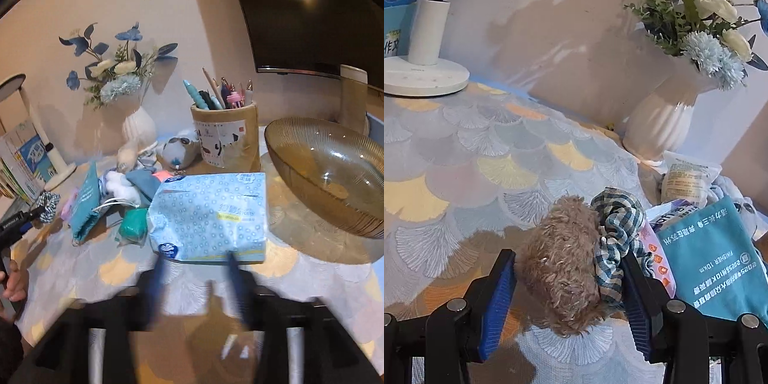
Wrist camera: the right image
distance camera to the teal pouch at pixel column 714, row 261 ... 17.6 centimeters
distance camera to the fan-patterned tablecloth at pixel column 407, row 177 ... 16.6 centimeters
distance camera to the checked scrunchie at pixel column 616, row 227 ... 11.7 centimeters
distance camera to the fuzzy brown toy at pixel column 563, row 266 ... 10.0 centimeters
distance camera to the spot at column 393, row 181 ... 15.6 centimeters
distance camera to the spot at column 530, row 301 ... 14.6 centimeters
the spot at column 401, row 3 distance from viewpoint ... 23.8 centimeters
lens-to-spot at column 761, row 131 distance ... 45.7 centimeters
